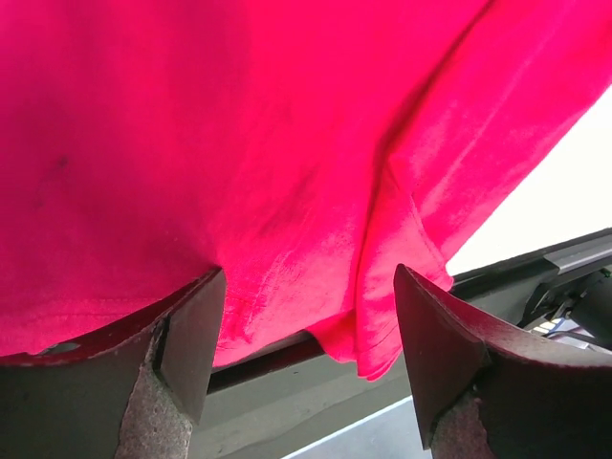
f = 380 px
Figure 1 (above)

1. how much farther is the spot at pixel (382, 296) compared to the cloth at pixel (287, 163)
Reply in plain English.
61mm more distance.
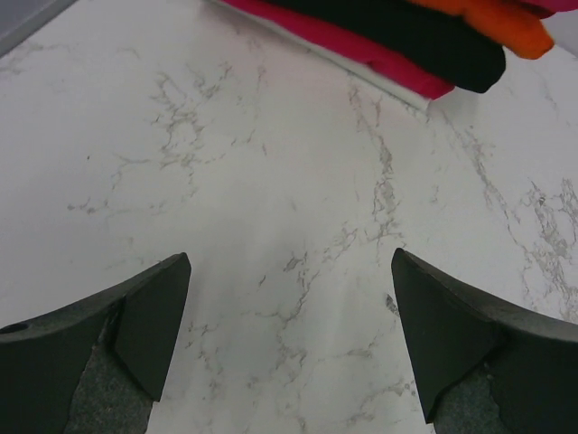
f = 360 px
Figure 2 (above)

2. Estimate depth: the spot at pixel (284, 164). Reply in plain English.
Around 246mm.
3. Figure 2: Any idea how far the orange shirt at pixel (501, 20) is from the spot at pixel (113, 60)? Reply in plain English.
Approximately 259mm.
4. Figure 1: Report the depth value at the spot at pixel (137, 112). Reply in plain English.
Depth: 101mm.
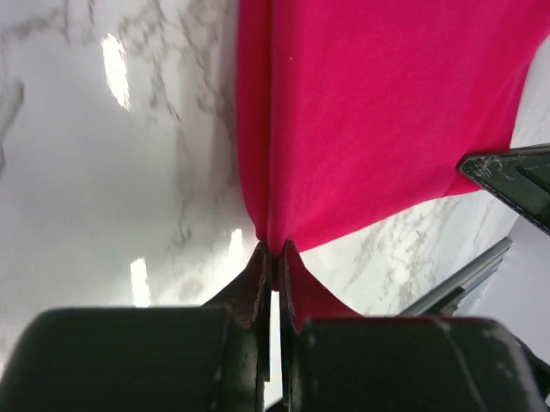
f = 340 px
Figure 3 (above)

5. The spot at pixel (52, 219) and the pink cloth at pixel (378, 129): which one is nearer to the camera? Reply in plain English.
It looks like the spot at pixel (52, 219) is nearer.
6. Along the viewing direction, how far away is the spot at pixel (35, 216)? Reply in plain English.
About 98mm.
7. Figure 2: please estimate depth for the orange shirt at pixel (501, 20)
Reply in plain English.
I'd say 227mm.
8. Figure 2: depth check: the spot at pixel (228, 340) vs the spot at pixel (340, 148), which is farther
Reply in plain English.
The spot at pixel (340, 148), it's more distant.
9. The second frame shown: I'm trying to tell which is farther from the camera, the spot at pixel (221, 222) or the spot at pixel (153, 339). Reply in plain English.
I'd go with the spot at pixel (221, 222).
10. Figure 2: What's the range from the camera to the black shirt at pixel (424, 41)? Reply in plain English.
It's 252mm away.
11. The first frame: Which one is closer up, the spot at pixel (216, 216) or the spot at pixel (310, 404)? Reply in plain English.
The spot at pixel (216, 216) is closest.
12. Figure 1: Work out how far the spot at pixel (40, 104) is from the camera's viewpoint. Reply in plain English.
I'd estimate 90mm.
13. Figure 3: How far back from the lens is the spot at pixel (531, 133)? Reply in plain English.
It's about 380mm away.
